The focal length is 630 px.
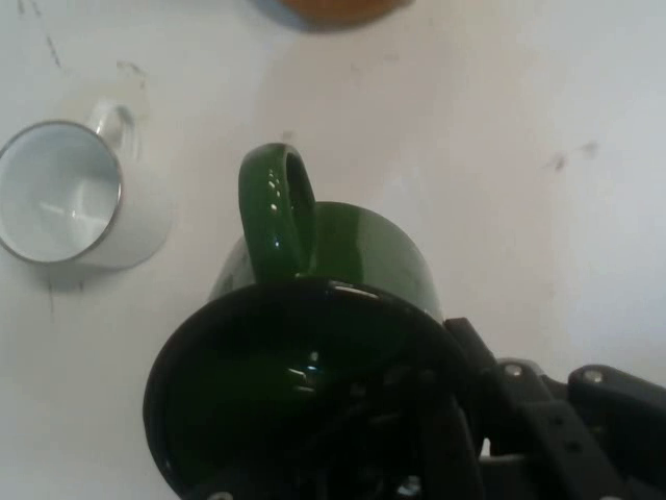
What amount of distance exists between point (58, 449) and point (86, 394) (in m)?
0.042

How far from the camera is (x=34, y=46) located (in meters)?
0.474

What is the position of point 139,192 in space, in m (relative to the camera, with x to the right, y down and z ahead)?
(-0.119, -0.035, 0.386)

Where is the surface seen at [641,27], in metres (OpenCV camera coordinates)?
(0.193, -0.139, 0.399)

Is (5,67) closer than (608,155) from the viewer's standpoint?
No

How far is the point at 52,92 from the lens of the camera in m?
0.467

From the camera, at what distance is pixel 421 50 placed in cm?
42.2

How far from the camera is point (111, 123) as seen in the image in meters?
0.419

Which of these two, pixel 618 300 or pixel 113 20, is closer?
pixel 618 300

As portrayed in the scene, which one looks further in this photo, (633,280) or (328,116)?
(328,116)

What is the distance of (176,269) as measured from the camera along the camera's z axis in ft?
1.425

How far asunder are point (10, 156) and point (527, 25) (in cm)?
33.2

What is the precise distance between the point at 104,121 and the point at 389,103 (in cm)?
18.5

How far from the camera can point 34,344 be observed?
44.7cm

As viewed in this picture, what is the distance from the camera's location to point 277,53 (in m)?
0.439

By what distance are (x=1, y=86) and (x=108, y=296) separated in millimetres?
183

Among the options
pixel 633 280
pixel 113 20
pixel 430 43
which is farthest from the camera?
pixel 113 20

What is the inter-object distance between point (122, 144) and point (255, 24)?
12.5 centimetres

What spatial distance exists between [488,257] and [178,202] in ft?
0.700

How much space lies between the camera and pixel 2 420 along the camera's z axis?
0.445 metres

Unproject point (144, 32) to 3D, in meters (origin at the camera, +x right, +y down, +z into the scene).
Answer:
(-0.137, -0.157, 0.460)

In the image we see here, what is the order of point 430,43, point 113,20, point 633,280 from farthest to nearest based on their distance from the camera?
point 113,20
point 430,43
point 633,280

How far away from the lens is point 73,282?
44.7cm
